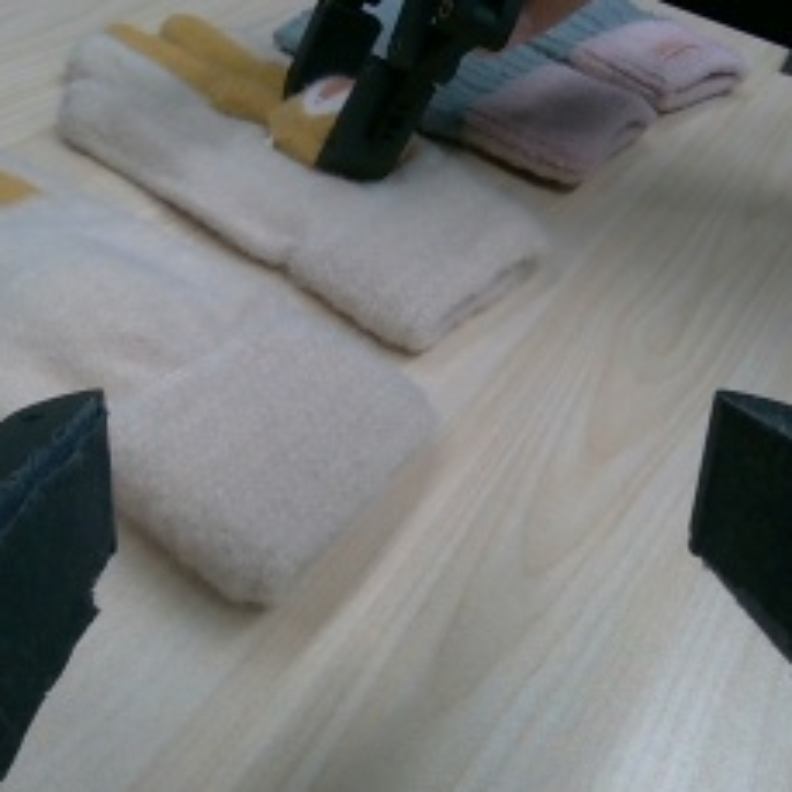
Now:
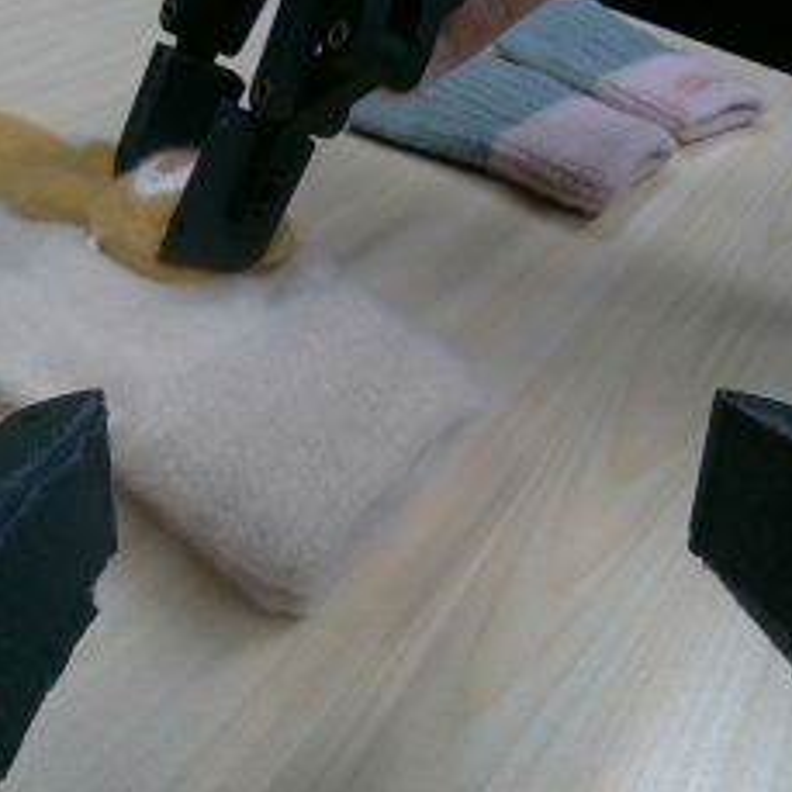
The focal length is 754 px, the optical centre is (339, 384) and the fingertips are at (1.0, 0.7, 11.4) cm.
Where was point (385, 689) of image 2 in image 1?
[353, 684]
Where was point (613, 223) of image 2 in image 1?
[591, 194]
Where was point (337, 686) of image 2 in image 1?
[303, 681]
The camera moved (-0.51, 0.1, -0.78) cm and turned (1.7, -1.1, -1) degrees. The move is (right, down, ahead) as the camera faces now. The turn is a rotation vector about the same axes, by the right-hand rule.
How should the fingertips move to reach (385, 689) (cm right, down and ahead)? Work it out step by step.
Match in image 1: (353, 684)
Lens distortion: small
With the camera's turn undone = (353, 684) rotated by (-1.7, 1.1, 1) degrees = (362, 711)
Shift in x = 362 - 385 = -23 px
Pixels from centre = 362 - 339 = 23 px
Depth = (focal length * move right - pixels from centre * move ahead) / shift = (754 * (-0.51) - 23 * (-0.78)) / (-23) = (-384.54 - (-17.94)) / (-23) = -366.6 / (-23) = 15.9 cm
Right of the camera = (x - centre x) * depth / focal length = (385 - 339) * 15.9 / 754 = 1.0 cm
Down from the camera = (y - centre y) * depth / focal length = (689 - 384) * 15.9 / 754 = 6.4 cm
Offset = (right, down, depth) - fingertips = (1.0, 6.4, 15.9) - (1.0, 0.7, 11.4) = (0.0, 5.7, 4.5) cm
Would the fingertips close on that exact spot? no
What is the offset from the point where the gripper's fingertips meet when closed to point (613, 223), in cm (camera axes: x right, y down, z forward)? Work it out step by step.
Match in image 1: (591, 194)
Lens distortion: small
With the camera's turn undone = (591, 194) rotated by (-1.7, 1.1, 1) degrees = (608, 221)
Shift in x = 608 - 613 = -5 px, too small to triangulate
Depth ≈ 29.5 cm
Right of the camera = (x - centre x) * depth / focal length = (613 - 339) * 29.5 / 754 = 10.7 cm
Down from the camera = (y - centre y) * depth / focal length = (223 - 384) * 29.5 / 754 = -6.3 cm
Offset = (right, down, depth) - fingertips = (10.7, -6.3, 29.5) - (1.0, 0.7, 11.4) = (9.7, -7.0, 18.1) cm
Would the fingertips close on that exact spot? no
